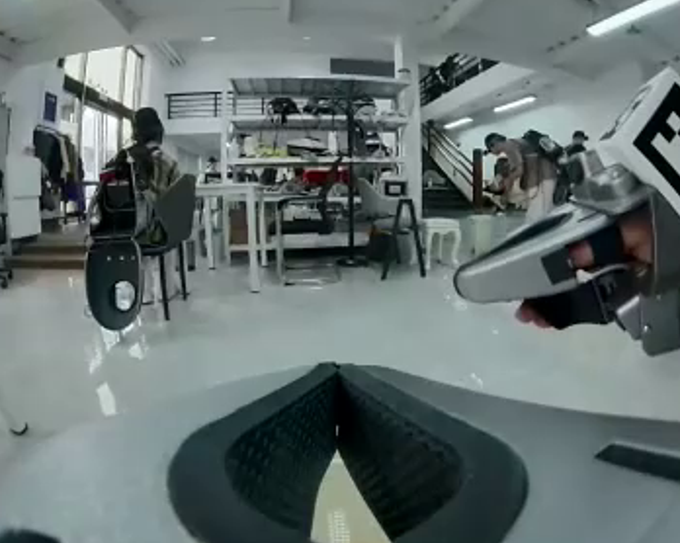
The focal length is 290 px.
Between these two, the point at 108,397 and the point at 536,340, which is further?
the point at 536,340

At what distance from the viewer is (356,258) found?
112.46 inches

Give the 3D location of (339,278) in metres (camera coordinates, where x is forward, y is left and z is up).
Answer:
(2.391, 0.008, -0.057)

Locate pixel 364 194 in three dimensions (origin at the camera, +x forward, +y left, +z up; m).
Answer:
(2.236, -0.192, 0.597)

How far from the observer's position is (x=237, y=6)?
2398 millimetres

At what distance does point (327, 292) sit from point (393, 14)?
3.353 metres

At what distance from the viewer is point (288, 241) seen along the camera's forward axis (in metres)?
2.924

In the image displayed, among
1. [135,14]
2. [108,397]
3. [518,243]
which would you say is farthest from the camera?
[135,14]

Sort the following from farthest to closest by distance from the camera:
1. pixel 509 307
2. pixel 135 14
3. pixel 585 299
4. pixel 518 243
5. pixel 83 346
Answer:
1. pixel 135 14
2. pixel 509 307
3. pixel 83 346
4. pixel 518 243
5. pixel 585 299

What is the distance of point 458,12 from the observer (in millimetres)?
2414

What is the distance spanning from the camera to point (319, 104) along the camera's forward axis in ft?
8.650

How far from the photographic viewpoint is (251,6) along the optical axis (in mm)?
2435

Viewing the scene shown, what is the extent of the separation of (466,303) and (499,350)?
0.582m

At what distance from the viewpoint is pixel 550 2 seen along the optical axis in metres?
2.067

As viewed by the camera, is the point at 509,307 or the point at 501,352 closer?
the point at 501,352

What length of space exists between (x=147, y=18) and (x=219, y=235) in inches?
110.91

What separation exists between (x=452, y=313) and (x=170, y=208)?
65.05 inches

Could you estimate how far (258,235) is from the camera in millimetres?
2748

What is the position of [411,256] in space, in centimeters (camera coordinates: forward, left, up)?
(272.9, -66.5, 12.8)

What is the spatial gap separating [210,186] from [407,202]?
1.396 meters

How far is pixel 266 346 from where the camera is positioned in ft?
4.411

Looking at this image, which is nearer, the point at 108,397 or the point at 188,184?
the point at 108,397

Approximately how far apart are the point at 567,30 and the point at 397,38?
7.792 ft
